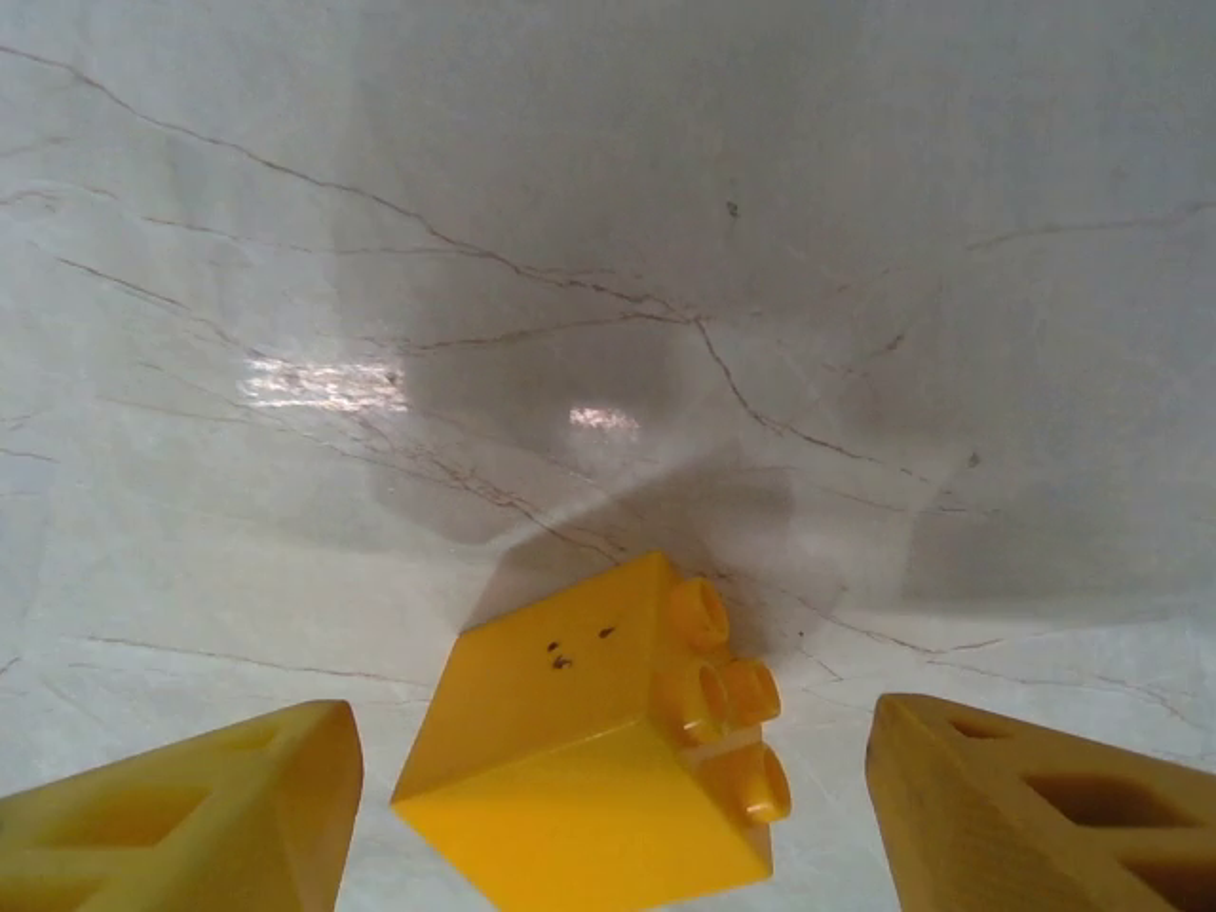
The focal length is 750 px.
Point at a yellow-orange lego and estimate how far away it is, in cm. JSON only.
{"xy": [589, 770], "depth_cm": 8.5}
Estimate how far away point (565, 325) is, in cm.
9.3
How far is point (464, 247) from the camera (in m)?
0.090
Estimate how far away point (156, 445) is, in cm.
11.0
